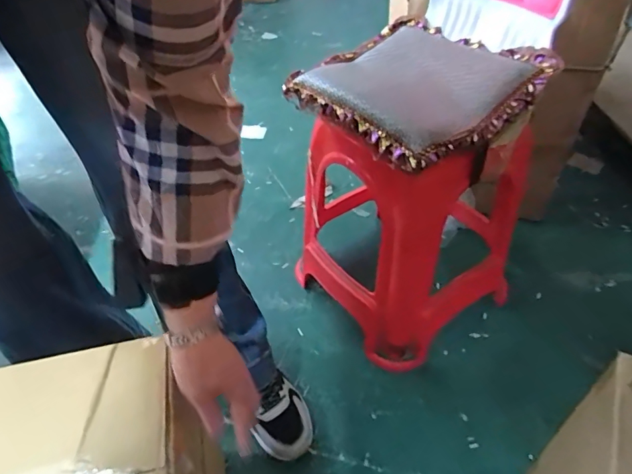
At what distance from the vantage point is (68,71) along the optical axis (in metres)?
0.499

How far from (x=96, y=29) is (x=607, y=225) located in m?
1.276

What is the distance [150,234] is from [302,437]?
503 millimetres

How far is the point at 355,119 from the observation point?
62.3 cm

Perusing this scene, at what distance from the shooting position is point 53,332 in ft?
1.933

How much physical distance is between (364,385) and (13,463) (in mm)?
589

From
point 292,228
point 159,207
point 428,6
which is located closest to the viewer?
point 159,207

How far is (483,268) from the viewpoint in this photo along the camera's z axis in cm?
92.0

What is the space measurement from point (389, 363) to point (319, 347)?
148 mm

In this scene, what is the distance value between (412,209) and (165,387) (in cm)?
44.5

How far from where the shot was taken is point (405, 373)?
0.872 meters

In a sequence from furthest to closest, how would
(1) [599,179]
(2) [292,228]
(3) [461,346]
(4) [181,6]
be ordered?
(1) [599,179] > (2) [292,228] > (3) [461,346] > (4) [181,6]

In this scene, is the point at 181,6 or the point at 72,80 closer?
the point at 181,6

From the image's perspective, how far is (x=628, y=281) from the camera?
38.77 inches

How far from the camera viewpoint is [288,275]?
1.072 metres

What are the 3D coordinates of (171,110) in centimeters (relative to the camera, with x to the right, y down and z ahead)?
(-10.3, -9.1, 31.6)

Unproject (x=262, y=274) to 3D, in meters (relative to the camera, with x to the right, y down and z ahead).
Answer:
(-0.129, 0.091, 1.074)

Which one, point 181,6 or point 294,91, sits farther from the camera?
point 294,91

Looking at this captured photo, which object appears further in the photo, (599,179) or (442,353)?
(599,179)

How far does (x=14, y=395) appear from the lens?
1.443 feet

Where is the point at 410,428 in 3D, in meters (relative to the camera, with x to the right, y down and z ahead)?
(0.168, 0.340, 0.793)

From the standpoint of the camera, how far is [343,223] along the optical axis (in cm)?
124.5

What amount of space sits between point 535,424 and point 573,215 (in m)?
0.663
